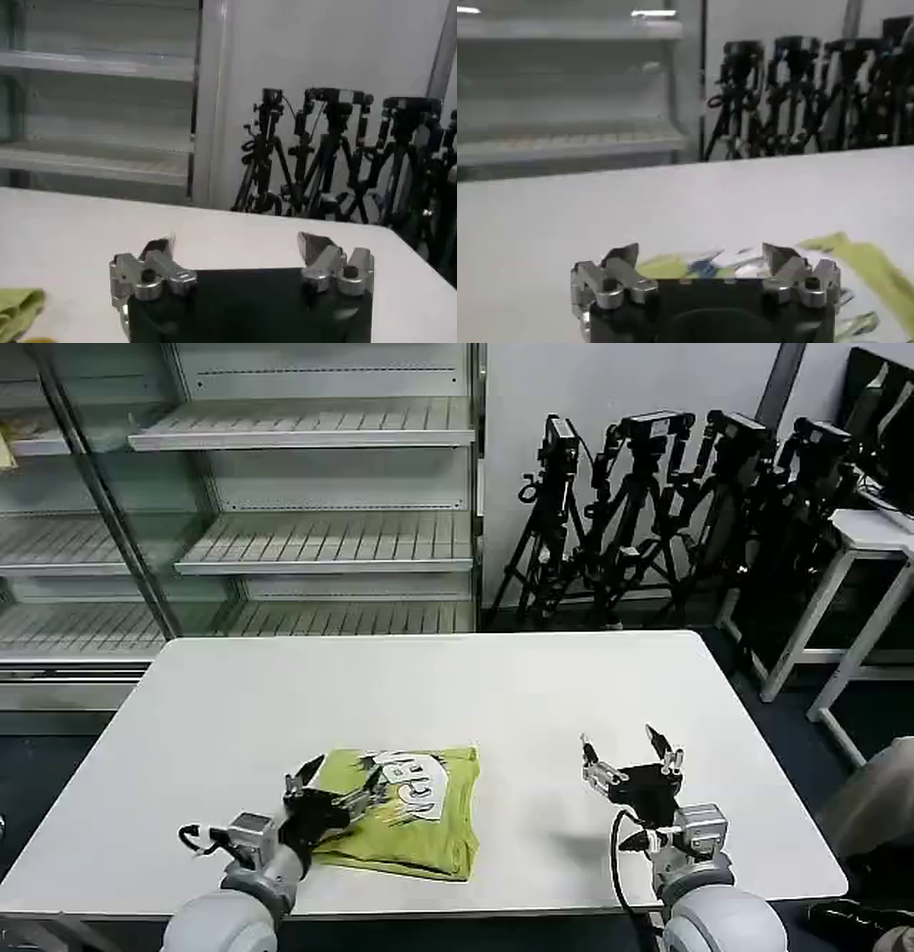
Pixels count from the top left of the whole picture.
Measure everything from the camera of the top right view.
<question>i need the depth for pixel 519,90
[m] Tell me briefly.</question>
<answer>I'd say 1.24 m.</answer>
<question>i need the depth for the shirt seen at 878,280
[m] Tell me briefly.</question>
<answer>I'd say 0.29 m.</answer>
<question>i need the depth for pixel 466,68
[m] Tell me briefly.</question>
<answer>I'd say 1.17 m.</answer>
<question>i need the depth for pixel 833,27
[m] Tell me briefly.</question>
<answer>I'd say 1.71 m.</answer>
